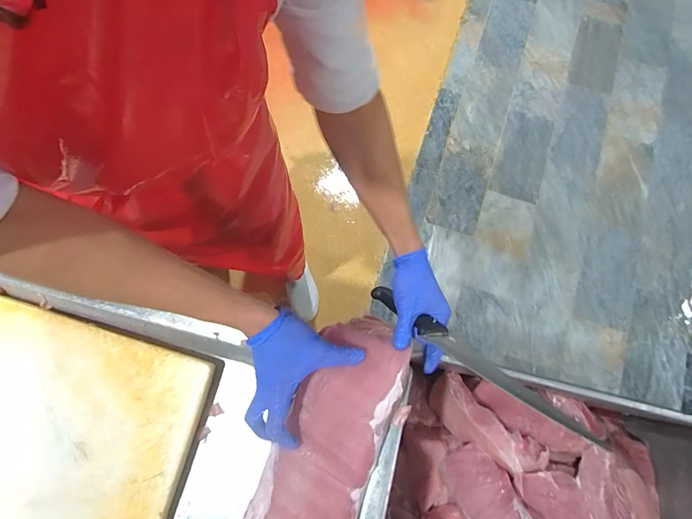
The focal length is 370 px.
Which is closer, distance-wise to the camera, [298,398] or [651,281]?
[298,398]

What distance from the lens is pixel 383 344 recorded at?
470 millimetres

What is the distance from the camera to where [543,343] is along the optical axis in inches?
54.04

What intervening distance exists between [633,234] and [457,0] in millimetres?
1350

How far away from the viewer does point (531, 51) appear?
1681 millimetres

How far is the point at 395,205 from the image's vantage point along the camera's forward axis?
0.488 m

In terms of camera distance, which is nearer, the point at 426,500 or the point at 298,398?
the point at 298,398

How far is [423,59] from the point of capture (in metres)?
1.691

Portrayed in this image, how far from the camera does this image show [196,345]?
51.0 cm

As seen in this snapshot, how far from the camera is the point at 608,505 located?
75.5cm

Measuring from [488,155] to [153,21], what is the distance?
1.545 m

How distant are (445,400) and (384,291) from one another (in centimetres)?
42.4

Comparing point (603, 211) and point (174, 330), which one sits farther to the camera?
point (603, 211)

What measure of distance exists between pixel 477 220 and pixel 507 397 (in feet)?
2.636

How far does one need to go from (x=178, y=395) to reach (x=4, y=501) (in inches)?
9.89

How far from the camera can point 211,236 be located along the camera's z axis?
615 mm

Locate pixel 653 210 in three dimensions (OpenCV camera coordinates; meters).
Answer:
(1.252, -0.200, 1.507)

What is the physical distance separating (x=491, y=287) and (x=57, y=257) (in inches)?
54.30

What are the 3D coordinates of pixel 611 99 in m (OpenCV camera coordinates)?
(1.205, -0.728, 1.672)

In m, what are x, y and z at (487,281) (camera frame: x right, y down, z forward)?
(0.544, 0.085, 1.431)

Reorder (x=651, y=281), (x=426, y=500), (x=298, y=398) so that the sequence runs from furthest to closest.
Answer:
1. (x=651, y=281)
2. (x=426, y=500)
3. (x=298, y=398)

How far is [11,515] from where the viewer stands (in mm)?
469

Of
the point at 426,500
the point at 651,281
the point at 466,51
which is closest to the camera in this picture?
the point at 426,500
